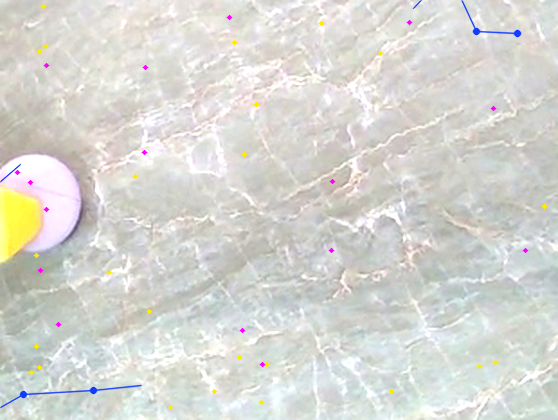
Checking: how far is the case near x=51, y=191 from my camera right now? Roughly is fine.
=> About 36 cm
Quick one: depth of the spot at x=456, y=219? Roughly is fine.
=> About 33 cm
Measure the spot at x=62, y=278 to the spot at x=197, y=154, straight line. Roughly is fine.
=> About 10 cm
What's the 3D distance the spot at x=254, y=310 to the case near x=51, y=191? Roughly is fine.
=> About 12 cm
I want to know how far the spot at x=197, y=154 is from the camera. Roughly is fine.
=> About 37 cm
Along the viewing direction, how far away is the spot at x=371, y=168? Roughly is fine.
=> About 35 cm
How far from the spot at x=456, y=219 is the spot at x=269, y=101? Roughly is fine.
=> About 11 cm
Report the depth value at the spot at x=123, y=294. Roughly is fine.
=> About 35 cm
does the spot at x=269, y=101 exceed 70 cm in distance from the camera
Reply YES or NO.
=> NO
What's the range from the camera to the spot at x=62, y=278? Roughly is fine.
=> About 36 cm
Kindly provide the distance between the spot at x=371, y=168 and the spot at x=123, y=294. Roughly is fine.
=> About 14 cm
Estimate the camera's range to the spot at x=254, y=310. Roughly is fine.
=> About 33 cm
